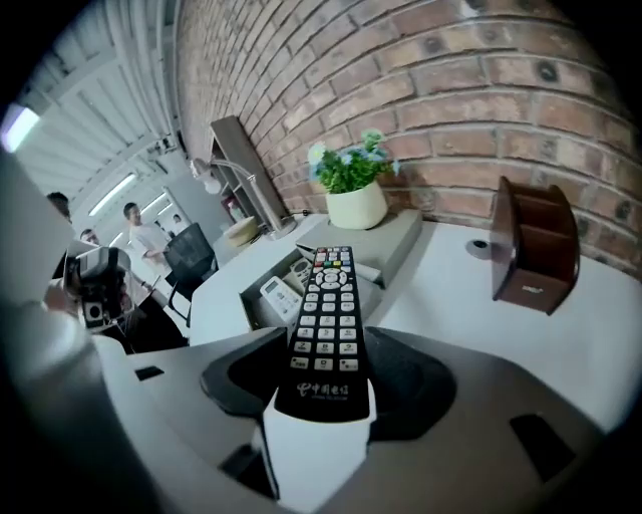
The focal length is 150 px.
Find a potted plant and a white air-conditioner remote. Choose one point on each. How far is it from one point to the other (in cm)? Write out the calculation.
Potted plant: at (355, 199), depth ≈ 27.0 cm
White air-conditioner remote: at (282, 297), depth ≈ 27.2 cm
Difference in the image plane ≈ 22.6 cm
Depth difference = 27.2 − 27.0 = 0.2 cm
Total distance = √(difference in the image plane² + depth difference²) = √(22.6² + 0.2²) = 22.6 cm
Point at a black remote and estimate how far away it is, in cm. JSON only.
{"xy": [324, 384], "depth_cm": 8.1}
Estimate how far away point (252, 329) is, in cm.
21.8
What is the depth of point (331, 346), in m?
0.10
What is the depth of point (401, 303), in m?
0.20
